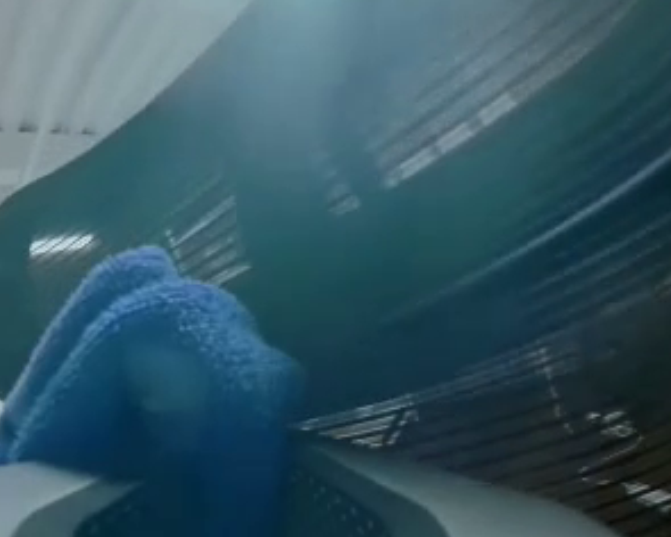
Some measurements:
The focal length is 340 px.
the surface at column 94, row 130 distance from viewpoint ... 2.15 meters
the surface at column 103, row 62 z distance from camera ... 1.64 meters
real distance the surface at column 46, row 32 to the surface at column 103, row 62 ... 0.44 meters
true distance the surface at column 94, row 130 to the surface at column 137, row 98 ... 0.46 meters
closest to lens, the surface at column 17, row 71 or the surface at column 108, row 55 ... the surface at column 17, row 71
